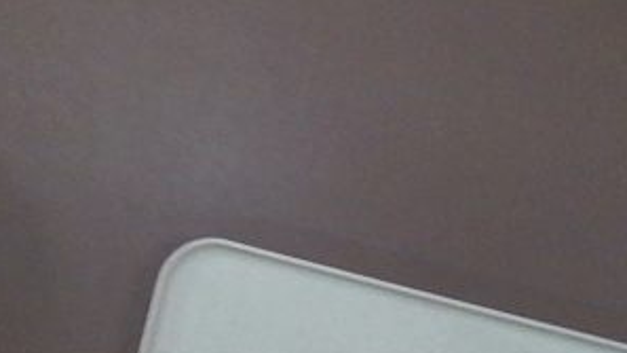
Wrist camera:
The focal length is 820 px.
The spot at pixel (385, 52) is 0.0 in above the table.
